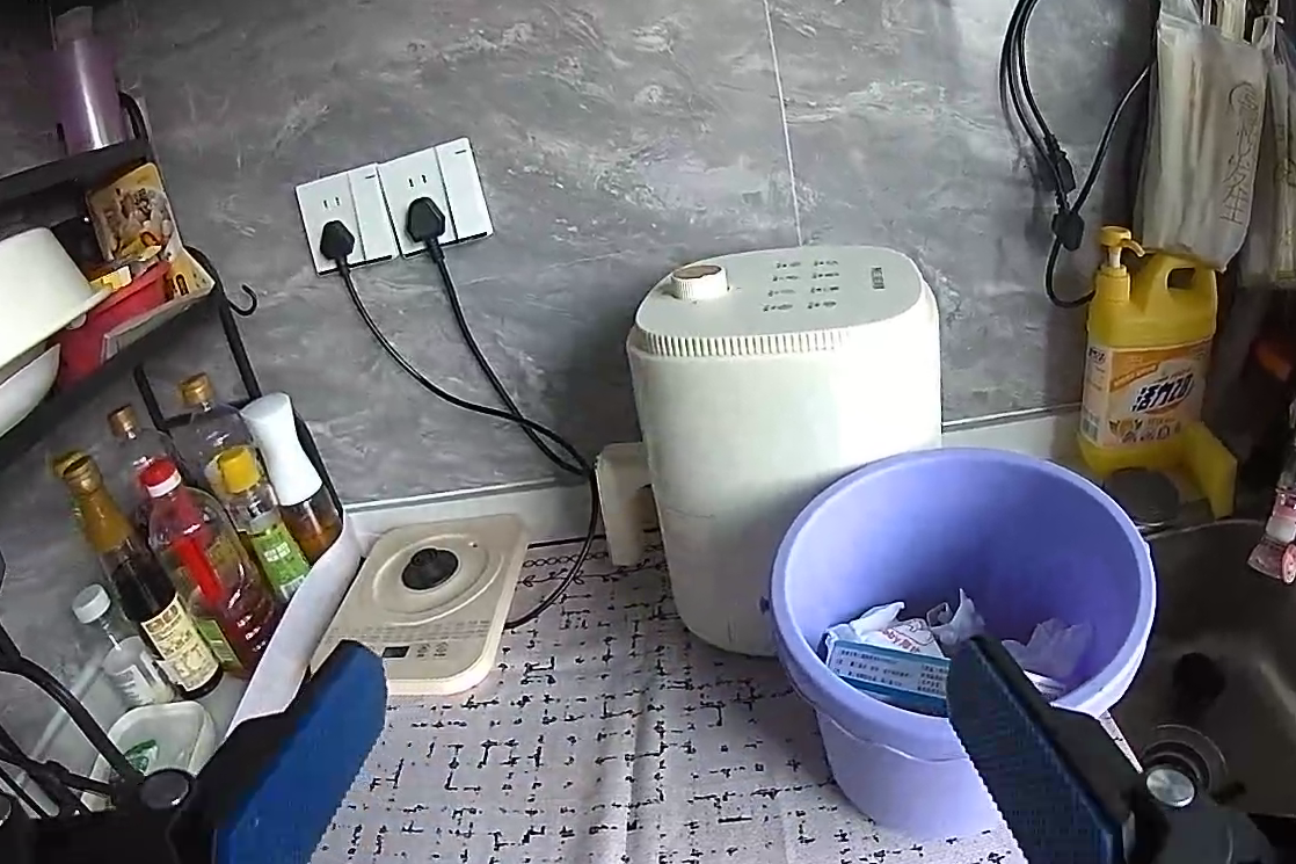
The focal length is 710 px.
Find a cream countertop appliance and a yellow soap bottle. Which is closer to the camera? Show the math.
Cream countertop appliance: pixel (781, 371), depth ~ 39.5 cm
Yellow soap bottle: pixel (1149, 319), depth ~ 52.6 cm
Compare the depths: 39.5 < 52.6
Closer to the camera: cream countertop appliance
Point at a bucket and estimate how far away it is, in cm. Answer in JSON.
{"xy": [1007, 529], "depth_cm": 39.6}
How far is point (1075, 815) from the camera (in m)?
0.066
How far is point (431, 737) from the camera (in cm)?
49.5
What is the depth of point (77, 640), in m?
0.503
